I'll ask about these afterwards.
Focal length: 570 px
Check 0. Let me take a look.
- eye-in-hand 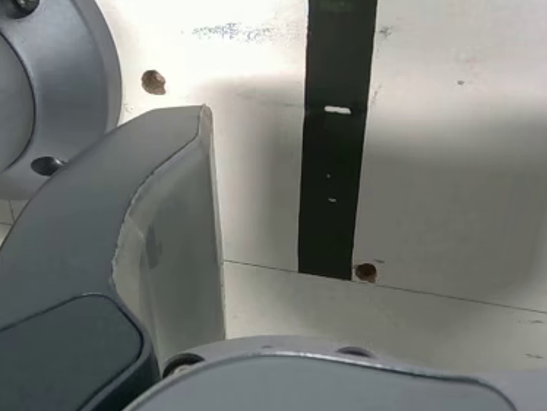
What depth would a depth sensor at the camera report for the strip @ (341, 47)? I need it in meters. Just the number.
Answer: 0.175
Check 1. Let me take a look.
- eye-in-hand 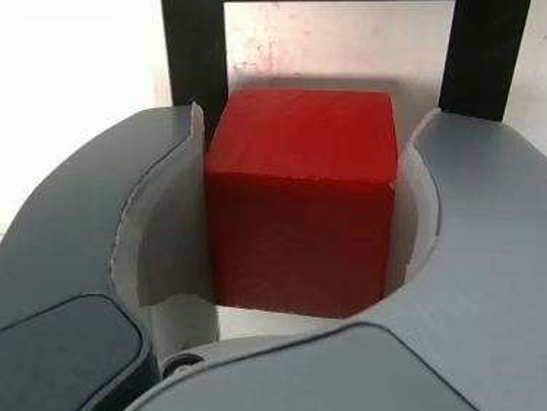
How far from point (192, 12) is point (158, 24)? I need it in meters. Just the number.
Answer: 0.011
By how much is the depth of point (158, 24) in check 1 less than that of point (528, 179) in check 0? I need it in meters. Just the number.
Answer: 0.027
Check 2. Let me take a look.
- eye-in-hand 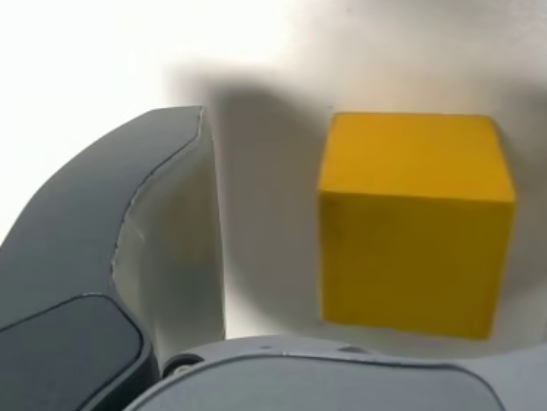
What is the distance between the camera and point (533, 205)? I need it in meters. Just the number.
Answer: 0.164
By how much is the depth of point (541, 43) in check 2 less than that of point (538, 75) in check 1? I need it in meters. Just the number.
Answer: 0.023
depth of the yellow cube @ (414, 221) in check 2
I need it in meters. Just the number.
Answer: 0.122
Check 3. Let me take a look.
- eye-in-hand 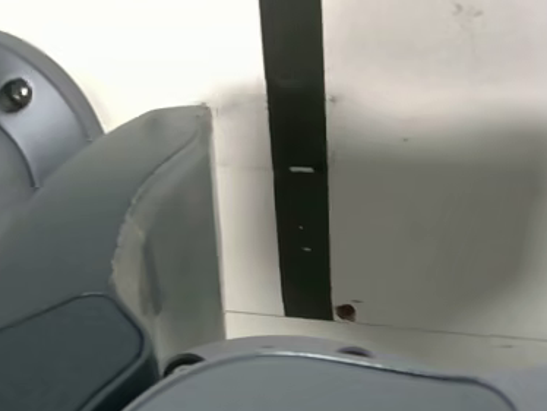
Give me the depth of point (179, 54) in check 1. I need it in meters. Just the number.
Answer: 0.165
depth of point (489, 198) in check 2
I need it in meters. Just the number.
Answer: 0.119
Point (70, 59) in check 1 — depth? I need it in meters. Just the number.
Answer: 0.169
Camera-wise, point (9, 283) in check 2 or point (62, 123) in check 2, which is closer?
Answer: point (9, 283) in check 2
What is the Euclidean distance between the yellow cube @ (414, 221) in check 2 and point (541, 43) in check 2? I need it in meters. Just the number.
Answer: 0.056
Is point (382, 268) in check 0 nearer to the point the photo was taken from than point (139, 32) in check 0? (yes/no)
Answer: No.
